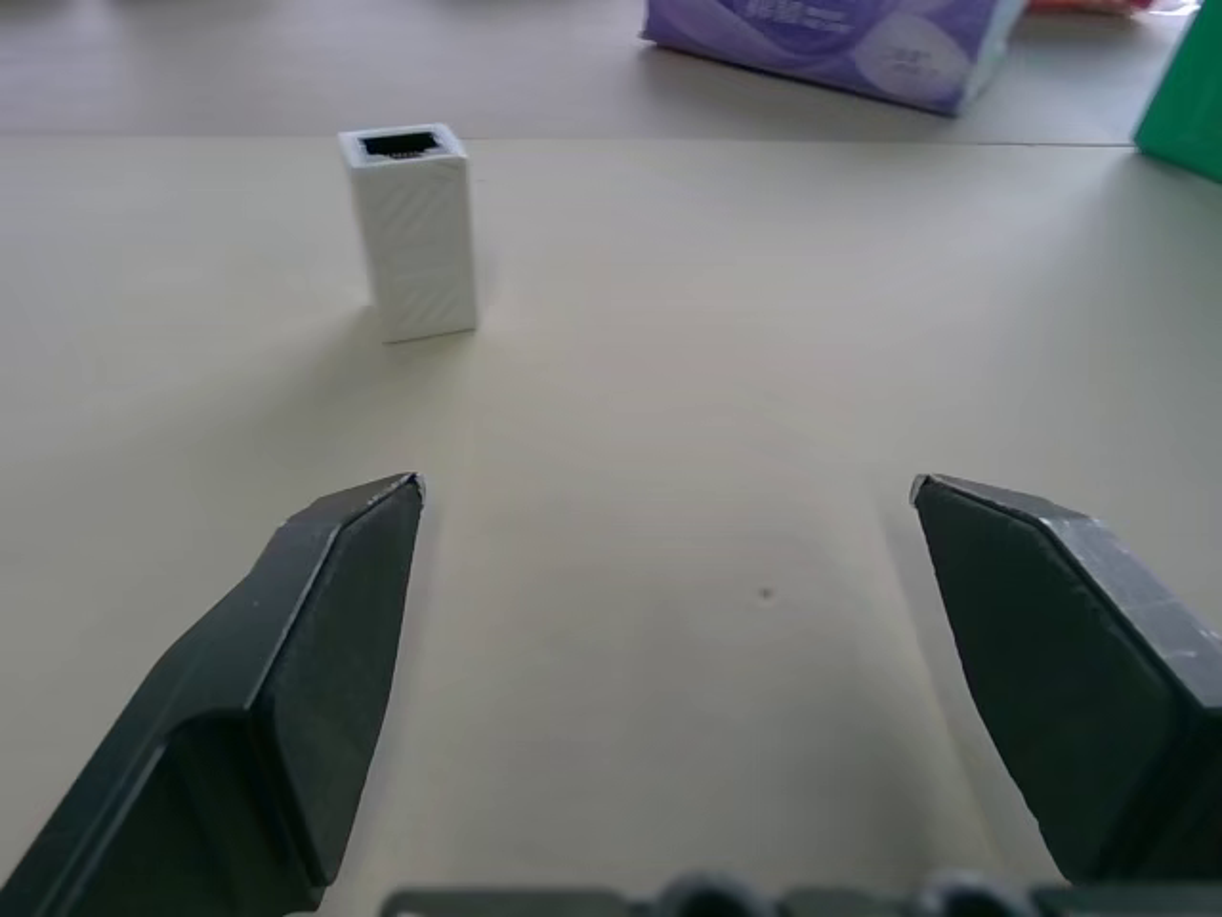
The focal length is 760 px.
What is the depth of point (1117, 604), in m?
0.065
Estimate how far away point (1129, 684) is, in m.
0.062
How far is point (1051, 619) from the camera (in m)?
0.072
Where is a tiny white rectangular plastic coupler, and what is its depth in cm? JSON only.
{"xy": [413, 232], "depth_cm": 13.9}
